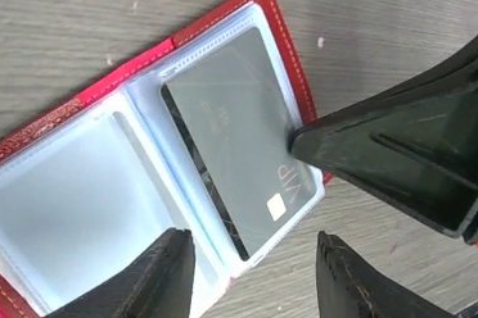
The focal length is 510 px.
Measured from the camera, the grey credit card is 20.3 cm away.
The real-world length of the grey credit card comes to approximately 8.3 cm.
